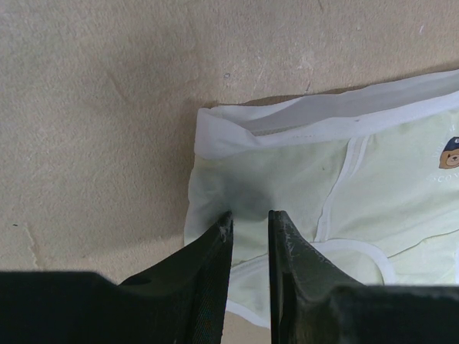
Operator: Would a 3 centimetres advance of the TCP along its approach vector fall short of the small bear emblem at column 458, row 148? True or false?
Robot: true
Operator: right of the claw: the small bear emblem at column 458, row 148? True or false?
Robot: true
